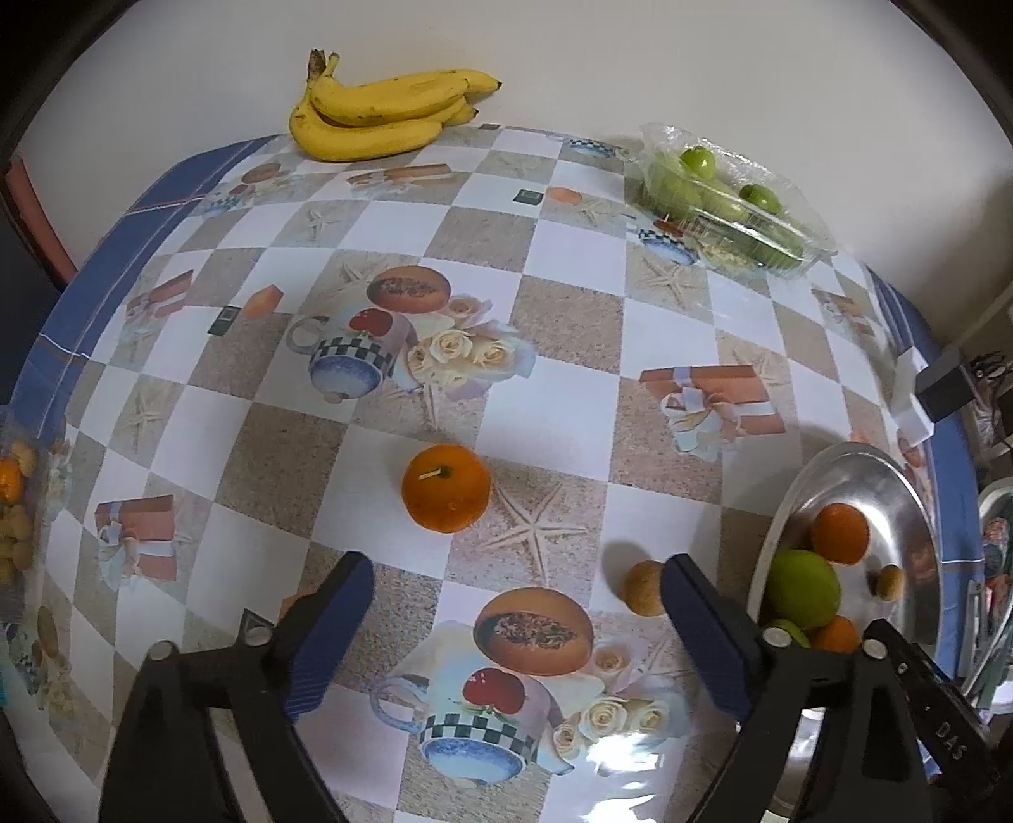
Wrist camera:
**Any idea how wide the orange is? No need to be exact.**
Just about 37 mm.

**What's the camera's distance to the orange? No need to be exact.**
About 148 mm from the camera.

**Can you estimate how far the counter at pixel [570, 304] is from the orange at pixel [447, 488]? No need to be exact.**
They're about 139 mm apart.

